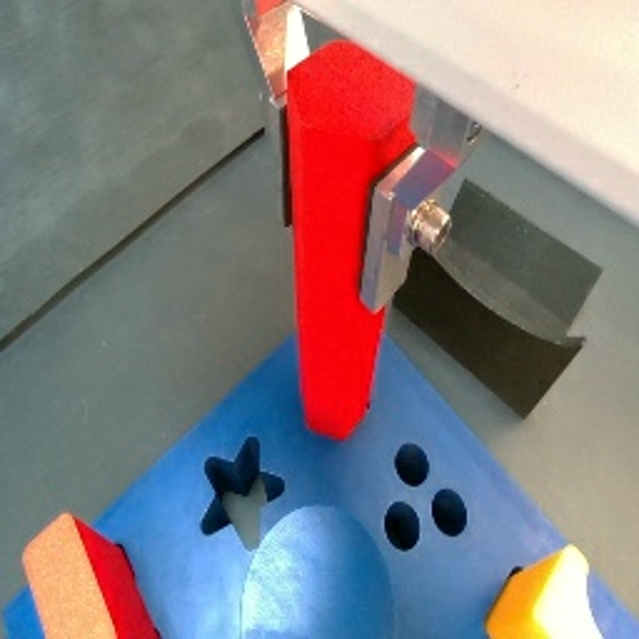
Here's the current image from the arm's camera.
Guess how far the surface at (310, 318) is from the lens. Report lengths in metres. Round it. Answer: 0.17 metres
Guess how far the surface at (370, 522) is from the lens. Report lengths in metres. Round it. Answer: 0.20 metres
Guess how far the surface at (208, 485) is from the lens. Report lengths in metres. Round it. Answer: 0.21 metres
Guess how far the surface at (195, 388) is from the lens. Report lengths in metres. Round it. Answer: 0.29 metres
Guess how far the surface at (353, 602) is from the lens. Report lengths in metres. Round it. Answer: 0.10 metres
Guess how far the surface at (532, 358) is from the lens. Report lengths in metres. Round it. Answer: 0.25 metres
